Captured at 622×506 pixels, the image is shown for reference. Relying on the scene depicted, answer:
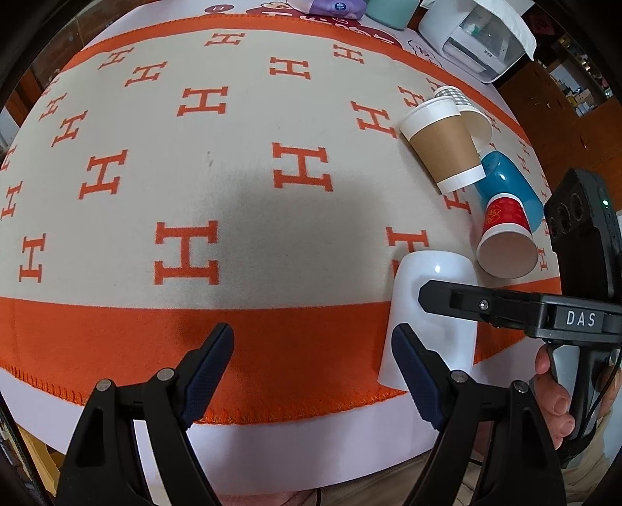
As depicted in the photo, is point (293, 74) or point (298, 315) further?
point (293, 74)

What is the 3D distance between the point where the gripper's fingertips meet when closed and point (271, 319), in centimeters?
3.1

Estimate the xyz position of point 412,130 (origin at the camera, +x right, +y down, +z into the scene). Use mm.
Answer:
(97, -126, 185)

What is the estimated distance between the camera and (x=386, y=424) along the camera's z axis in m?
0.154

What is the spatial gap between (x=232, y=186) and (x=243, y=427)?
0.168 metres

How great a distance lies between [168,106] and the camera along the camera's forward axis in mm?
159

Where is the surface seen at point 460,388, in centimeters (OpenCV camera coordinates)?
(5.2, 4.3, 6.3)

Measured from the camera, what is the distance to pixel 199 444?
0.117 m

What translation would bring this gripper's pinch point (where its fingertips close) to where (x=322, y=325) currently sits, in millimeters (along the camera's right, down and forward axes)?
(9, 6, 27)

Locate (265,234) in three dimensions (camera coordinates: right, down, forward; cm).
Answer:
(-3.0, -2.0, 16.0)

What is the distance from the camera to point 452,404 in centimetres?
5.9

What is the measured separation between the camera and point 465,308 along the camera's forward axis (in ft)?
0.351

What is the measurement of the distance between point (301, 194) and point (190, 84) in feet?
0.568

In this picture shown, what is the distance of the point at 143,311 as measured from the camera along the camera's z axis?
0.127 m

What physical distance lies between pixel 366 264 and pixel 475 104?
0.476 m

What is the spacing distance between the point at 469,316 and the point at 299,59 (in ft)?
1.022

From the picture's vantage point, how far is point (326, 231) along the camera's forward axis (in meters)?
0.172

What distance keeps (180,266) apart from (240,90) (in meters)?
0.175

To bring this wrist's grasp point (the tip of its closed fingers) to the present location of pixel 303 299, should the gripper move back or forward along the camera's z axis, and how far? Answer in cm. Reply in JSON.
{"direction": "forward", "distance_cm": 2.7}

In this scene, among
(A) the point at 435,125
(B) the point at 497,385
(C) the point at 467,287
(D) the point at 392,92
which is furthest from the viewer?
(D) the point at 392,92

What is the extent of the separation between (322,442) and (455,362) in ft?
0.357

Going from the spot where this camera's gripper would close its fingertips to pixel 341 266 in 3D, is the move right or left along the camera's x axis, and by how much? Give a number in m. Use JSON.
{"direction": "right", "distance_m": 0.022}

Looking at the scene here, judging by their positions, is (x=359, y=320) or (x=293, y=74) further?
(x=293, y=74)

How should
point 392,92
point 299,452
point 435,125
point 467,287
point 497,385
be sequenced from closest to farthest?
1. point 467,287
2. point 299,452
3. point 435,125
4. point 497,385
5. point 392,92

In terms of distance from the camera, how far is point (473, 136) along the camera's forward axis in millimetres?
216

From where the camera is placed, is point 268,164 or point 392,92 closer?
point 268,164

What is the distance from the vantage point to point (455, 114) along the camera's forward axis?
157mm
